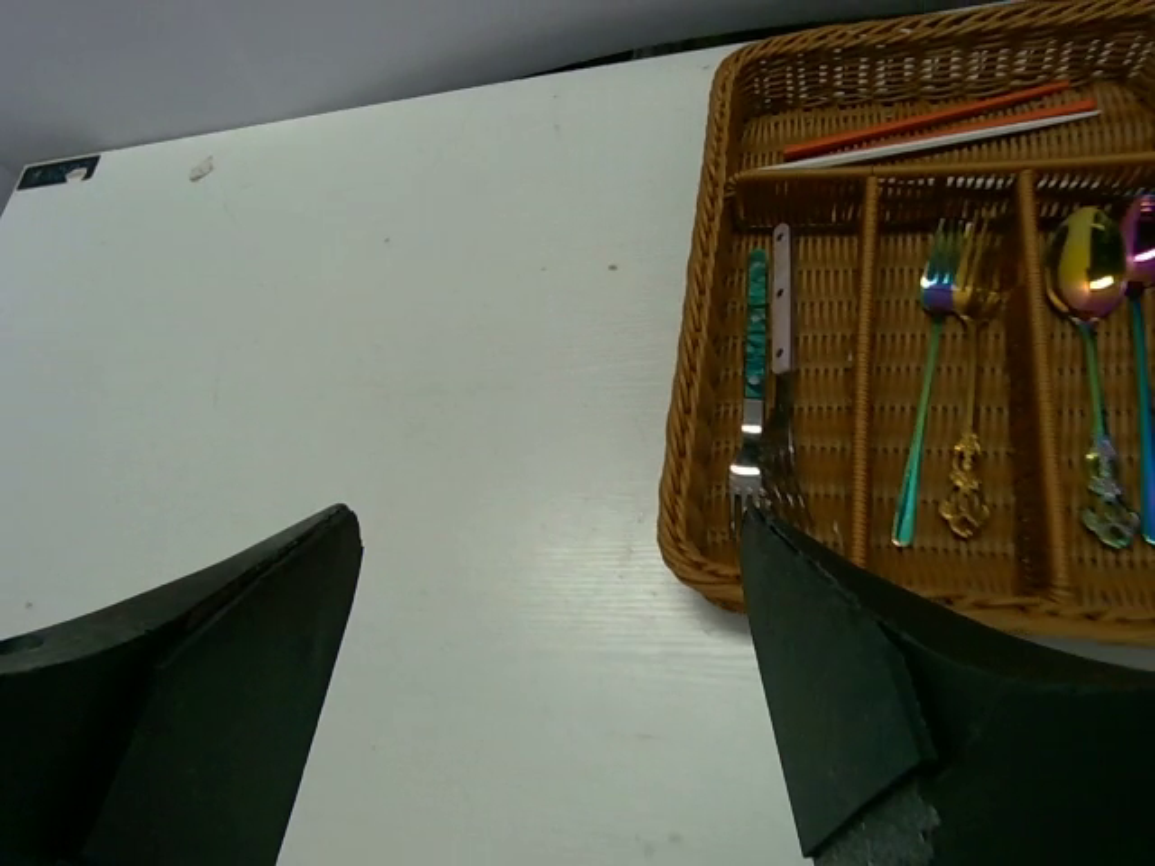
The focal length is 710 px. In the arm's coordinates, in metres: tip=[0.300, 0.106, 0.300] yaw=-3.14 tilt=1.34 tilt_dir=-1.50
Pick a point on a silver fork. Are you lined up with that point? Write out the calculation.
Silver fork: at (782, 345)
Going straight down, the gripper lands at: (706, 683)
Offset right in the image ≈ 0.064 m
Offset up in the image ≈ 0.200 m
Image right, in the arm's axes = (cos(yaw), sin(yaw)) = (cos(-3.14), sin(-3.14)) = (-1.000, -0.002)
Image up, in the arm's axes = (-sin(yaw), cos(yaw)) = (0.002, -1.000)
Move = offset right × image right + offset up × image up = 0.064 × (-1.000, -0.002) + 0.200 × (0.002, -1.000) = (-0.064, -0.200) m
New position = tip + move = (0.300, 0.106) + (-0.064, -0.200) = (0.236, -0.094) m
Distance to move = √((-0.064)² + (-0.200)²) = 0.210 m
Lined up (within 0.02 m)? 0.210 ≥ 0.02, so no
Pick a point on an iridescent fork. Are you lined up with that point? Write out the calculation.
Iridescent fork: at (930, 388)
Going straight down, the gripper lands at: (706, 683)
Offset right in the image ≈ 0.147 m
Offset up in the image ≈ 0.165 m
Image right, in the arm's axes = (cos(yaw), sin(yaw)) = (cos(-3.14), sin(-3.14)) = (-1.000, -0.002)
Image up, in the arm's axes = (-sin(yaw), cos(yaw)) = (0.002, -1.000)
Move = offset right × image right + offset up × image up = 0.147 × (-1.000, -0.002) + 0.165 × (0.002, -1.000) = (-0.147, -0.165) m
New position = tip + move = (0.300, 0.106) + (-0.147, -0.165) = (0.153, -0.059) m
Distance to move = √((-0.147)² + (-0.165)²) = 0.221 m
Lined up (within 0.02 m)? 0.221 ≥ 0.02, so no
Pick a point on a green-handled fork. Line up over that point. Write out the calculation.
Green-handled fork: at (753, 368)
Going straight down, the gripper lands at: (706, 683)
Offset right in the image ≈ 0.045 m
Offset up in the image ≈ 0.187 m
Image right, in the arm's axes = (cos(yaw), sin(yaw)) = (cos(-3.14), sin(-3.14)) = (-1.000, -0.002)
Image up, in the arm's axes = (-sin(yaw), cos(yaw)) = (0.002, -1.000)
Move = offset right × image right + offset up × image up = 0.045 × (-1.000, -0.002) + 0.187 × (0.002, -1.000) = (-0.045, -0.187) m
New position = tip + move = (0.300, 0.106) + (-0.045, -0.187) = (0.255, -0.081) m
Distance to move = √((-0.045)² + (-0.187)²) = 0.192 m
Lined up before the move (within 0.02 m)? 0.192 ≥ 0.02, so no
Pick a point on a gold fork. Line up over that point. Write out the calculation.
Gold fork: at (970, 406)
Going straight down, the gripper lands at: (706, 683)
Offset right in the image ≈ 0.166 m
Offset up in the image ≈ 0.151 m
Image right, in the arm's axes = (cos(yaw), sin(yaw)) = (cos(-3.14), sin(-3.14)) = (-1.000, -0.002)
Image up, in the arm's axes = (-sin(yaw), cos(yaw)) = (0.002, -1.000)
Move = offset right × image right + offset up × image up = 0.166 × (-1.000, -0.002) + 0.151 × (0.002, -1.000) = (-0.166, -0.151) m
New position = tip + move = (0.300, 0.106) + (-0.166, -0.151) = (0.134, -0.045) m
Distance to move = √((-0.166)² + (-0.151)²) = 0.224 m
Lined up before the move (within 0.02 m)? 0.224 ≥ 0.02, so no
